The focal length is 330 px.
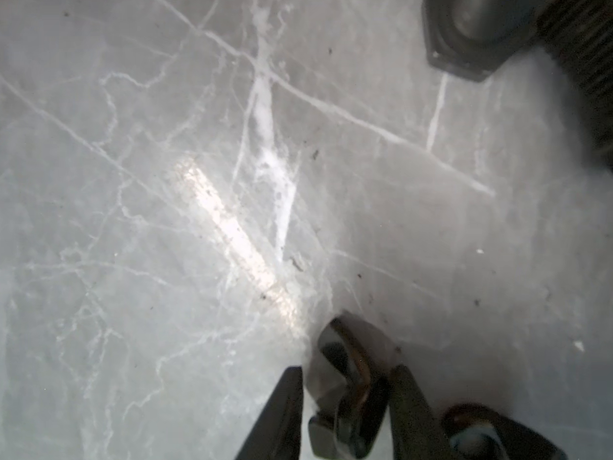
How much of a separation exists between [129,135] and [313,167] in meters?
0.059

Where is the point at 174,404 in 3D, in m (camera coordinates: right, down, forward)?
(-0.043, 0.054, 0.122)

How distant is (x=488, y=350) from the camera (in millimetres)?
91

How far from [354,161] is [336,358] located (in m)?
0.054

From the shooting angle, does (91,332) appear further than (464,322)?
Yes

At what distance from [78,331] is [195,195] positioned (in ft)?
0.209

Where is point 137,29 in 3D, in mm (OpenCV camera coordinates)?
(-49, -56, 99)

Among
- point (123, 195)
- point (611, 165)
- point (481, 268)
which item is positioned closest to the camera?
point (611, 165)

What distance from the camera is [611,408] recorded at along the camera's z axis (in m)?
0.086

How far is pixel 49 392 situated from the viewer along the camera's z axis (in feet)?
0.442

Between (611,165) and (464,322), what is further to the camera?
(464,322)

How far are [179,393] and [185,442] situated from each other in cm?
1.7

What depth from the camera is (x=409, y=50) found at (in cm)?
8.1

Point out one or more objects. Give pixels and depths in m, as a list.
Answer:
- glossy black wing nut [347,411]: 0.091 m
- veined grey worktop [90,166]: 0.113 m

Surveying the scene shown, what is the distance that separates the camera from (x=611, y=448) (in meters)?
0.088

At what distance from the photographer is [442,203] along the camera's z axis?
3.41 inches

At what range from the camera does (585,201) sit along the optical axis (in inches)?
3.03

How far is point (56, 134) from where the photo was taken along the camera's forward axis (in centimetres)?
11.3
